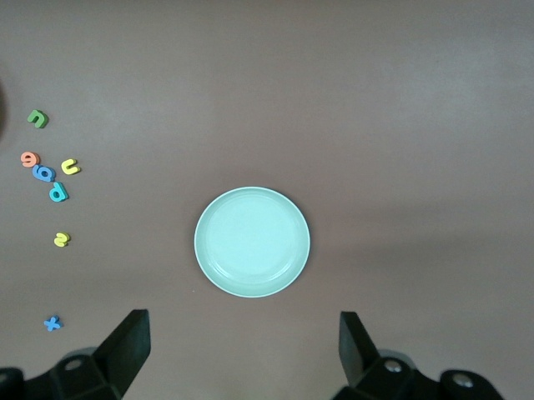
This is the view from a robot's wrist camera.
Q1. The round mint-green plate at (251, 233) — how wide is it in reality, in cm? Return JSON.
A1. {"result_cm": 19.9}

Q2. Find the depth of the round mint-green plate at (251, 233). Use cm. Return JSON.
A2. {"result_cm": 57.3}

